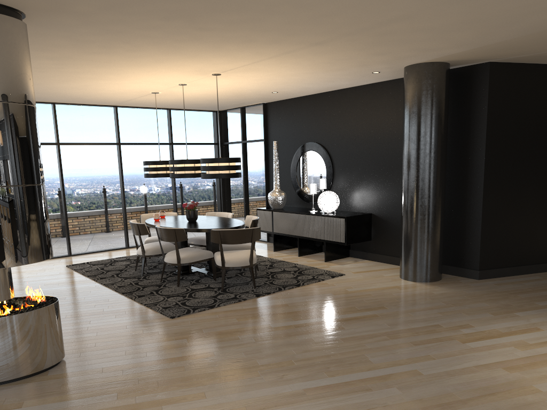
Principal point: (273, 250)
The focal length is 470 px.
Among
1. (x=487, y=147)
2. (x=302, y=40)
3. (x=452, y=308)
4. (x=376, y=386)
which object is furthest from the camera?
(x=487, y=147)

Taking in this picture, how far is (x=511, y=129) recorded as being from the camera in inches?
236

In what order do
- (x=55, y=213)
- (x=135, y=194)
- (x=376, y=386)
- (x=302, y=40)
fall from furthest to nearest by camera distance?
(x=135, y=194) > (x=55, y=213) > (x=302, y=40) > (x=376, y=386)

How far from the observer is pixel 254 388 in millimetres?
3400

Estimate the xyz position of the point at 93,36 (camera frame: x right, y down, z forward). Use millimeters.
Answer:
(-1577, -1879, 4136)

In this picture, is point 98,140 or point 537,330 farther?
point 98,140

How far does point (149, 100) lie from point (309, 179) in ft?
10.3

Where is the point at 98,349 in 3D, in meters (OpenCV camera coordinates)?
(-1.57, 0.89, 4.22)

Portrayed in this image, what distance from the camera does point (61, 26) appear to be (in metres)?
3.83

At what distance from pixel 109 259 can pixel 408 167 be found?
206 inches

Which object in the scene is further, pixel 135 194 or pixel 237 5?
pixel 135 194

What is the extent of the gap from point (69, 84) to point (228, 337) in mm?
4395

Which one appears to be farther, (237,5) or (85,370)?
(85,370)

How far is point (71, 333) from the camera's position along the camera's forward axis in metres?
4.64

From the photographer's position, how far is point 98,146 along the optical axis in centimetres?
882

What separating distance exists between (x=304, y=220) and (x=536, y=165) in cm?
341

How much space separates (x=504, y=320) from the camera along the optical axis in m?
4.66

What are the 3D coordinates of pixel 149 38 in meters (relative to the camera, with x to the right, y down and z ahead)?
(-1.12, -1.92, 4.27)

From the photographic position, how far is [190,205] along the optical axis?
6978mm

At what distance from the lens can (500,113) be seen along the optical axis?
19.4 feet

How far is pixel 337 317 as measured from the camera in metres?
4.90

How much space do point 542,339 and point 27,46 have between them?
484cm

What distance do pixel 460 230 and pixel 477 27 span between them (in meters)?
2.83
